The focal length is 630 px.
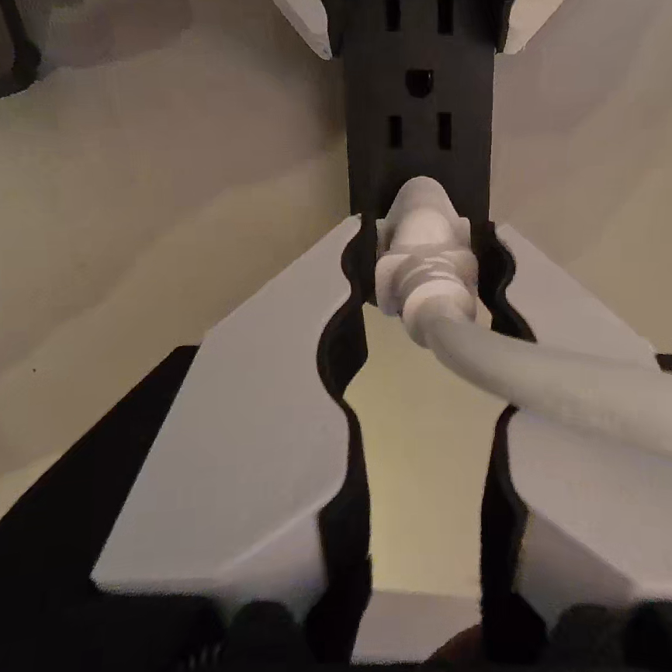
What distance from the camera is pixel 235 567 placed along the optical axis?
6.8 centimetres

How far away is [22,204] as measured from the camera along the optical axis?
205mm

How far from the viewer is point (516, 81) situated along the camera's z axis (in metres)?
0.171

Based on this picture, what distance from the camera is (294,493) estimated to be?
0.075 meters

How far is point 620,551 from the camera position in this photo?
6.4 centimetres

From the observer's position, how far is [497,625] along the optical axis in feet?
0.779

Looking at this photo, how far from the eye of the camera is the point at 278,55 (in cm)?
17.6

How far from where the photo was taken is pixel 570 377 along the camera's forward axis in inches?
3.01
